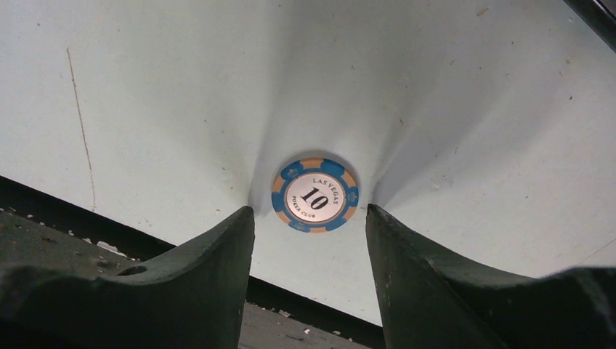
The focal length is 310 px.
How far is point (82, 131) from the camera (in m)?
0.132
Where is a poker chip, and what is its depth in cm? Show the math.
Location: (315, 192)
Opposite edges: (272, 195), (358, 195)
Apparent size = 358 − 272 = 86 px
Actual size ≈ 4.0 cm
Depth = focal length × actual size ÷ apparent size = 310 × 4.0 ÷ 86 = 14.4 cm
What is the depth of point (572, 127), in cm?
12.9
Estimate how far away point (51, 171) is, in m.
0.141
